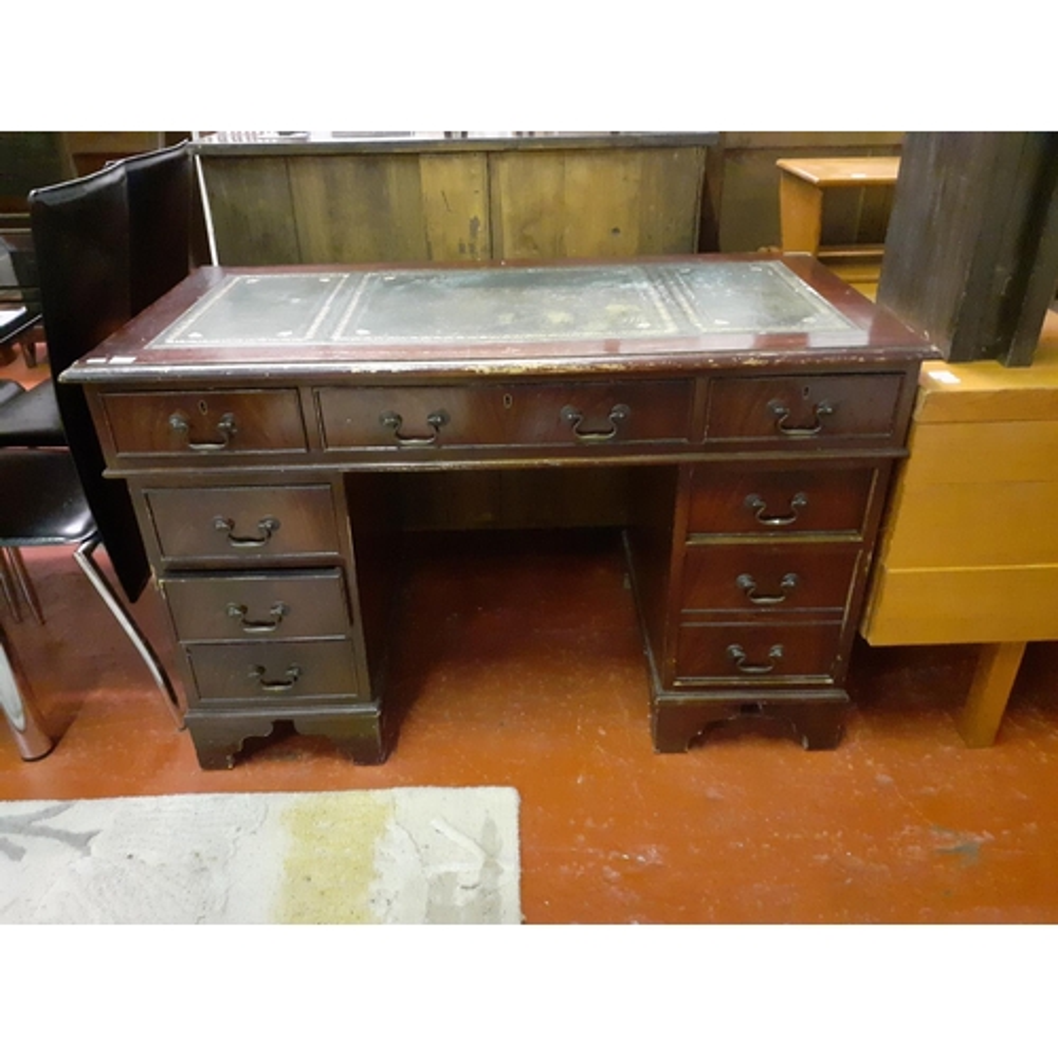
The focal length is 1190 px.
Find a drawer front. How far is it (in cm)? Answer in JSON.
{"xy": [504, 415], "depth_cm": 167.2}
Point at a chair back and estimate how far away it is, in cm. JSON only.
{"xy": [81, 326], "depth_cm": 179.3}
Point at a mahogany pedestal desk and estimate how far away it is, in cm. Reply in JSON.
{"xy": [508, 384], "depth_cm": 164.9}
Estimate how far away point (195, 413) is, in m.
1.657
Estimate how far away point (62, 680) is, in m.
2.188
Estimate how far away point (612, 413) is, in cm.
166.6
